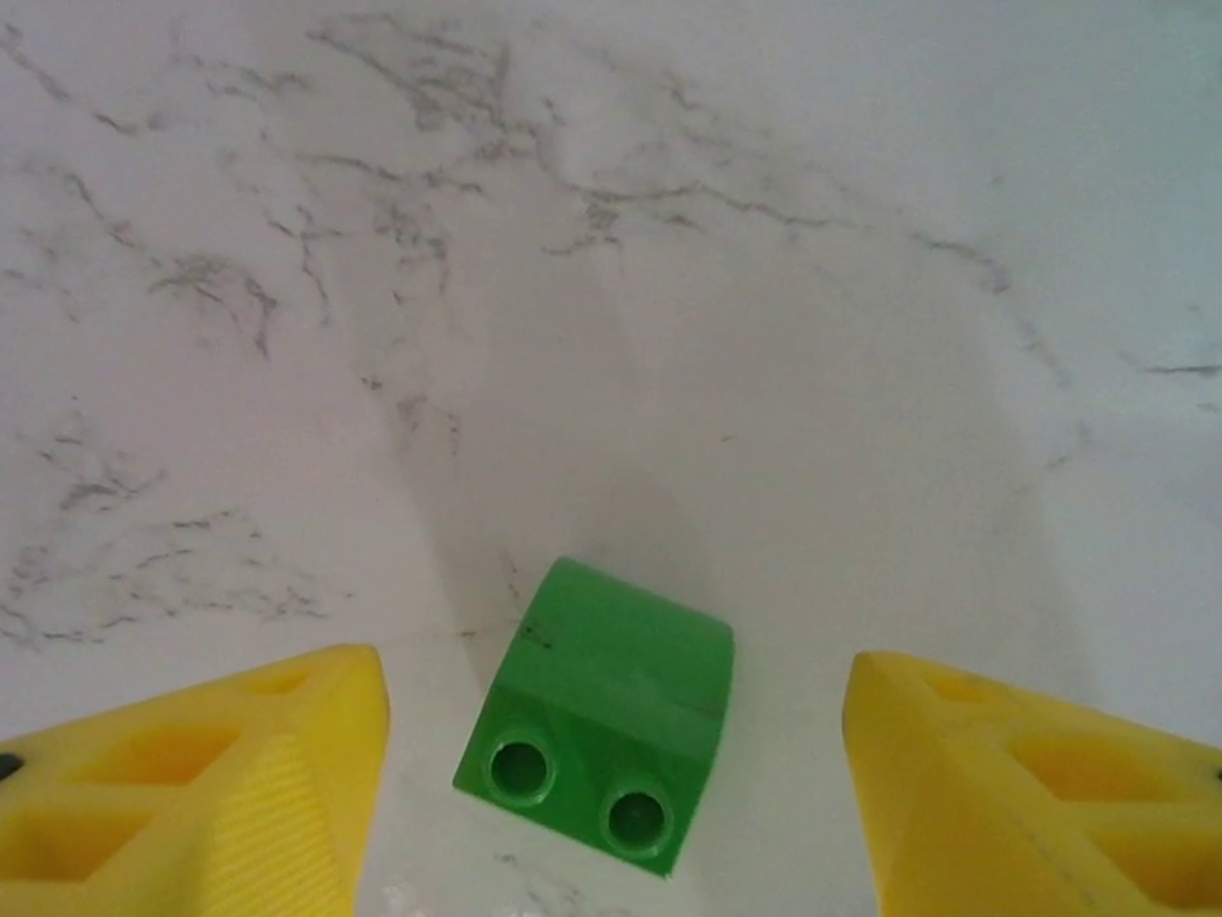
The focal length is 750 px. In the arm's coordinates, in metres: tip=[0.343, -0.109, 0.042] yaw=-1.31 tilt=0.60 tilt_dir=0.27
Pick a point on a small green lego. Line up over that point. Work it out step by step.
Small green lego: at (602, 717)
Going straight down, the gripper lands at: (616, 679)
Gap right in the image ≈ -0.001 m
Gap up in the image ≈ -0.004 m
Image right, in the arm's axes = (cos(yaw), sin(yaw)) = (cos(-1.31), sin(-1.31)) = (0.258, -0.966)
Image up, in the arm's axes = (-sin(yaw), cos(yaw)) = (0.966, 0.258)
Move = gap right * image right + gap up * image up = -0.001 * (0.258, -0.966) + (-0.004) * (0.966, 0.258) = (-0.004, 0.000) m
New position = tip + move = (0.343, -0.109) + (-0.004, 0.000) = (0.339, -0.109) m
Length of the move = sqrt((-0.004)^2 + 0.000^2) = 0.004 m
Lined up to begin with (within 0.02 m)? 0.004 < 0.02, so yes
